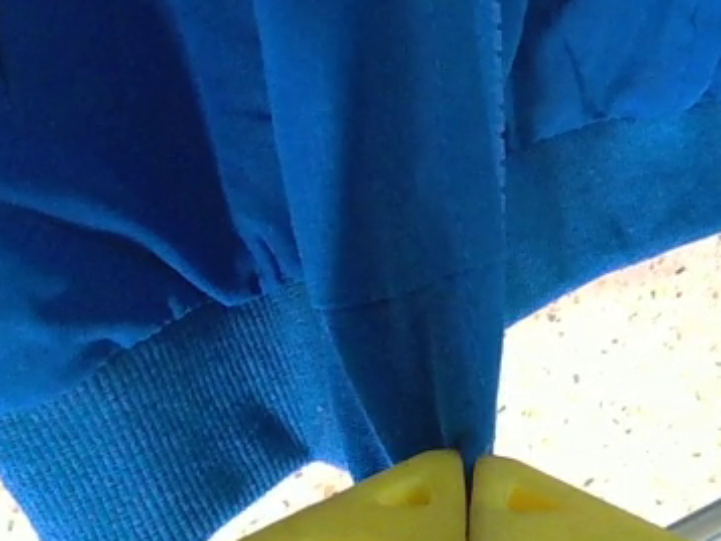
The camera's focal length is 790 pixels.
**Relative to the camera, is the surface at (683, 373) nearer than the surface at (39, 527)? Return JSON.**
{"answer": false}

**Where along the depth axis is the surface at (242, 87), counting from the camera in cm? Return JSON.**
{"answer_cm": 17.7}

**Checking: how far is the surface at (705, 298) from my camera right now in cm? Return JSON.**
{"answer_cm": 29.5}

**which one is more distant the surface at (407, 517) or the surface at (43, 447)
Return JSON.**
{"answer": "surface at (43, 447)"}

